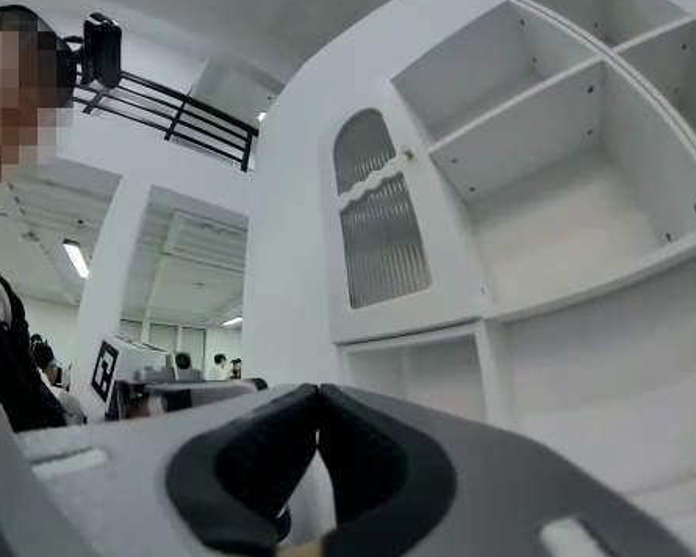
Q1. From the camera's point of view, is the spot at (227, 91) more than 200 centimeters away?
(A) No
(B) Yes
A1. (B) Yes

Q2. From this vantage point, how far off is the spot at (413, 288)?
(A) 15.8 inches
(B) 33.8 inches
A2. (A) 15.8 inches

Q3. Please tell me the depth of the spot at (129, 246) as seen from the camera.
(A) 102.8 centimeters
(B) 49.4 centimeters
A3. (A) 102.8 centimeters

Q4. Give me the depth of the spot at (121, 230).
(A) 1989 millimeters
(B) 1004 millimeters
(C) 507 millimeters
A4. (B) 1004 millimeters

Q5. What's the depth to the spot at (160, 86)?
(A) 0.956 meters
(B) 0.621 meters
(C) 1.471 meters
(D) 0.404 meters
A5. (C) 1.471 meters

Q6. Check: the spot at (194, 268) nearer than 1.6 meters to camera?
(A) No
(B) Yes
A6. (A) No

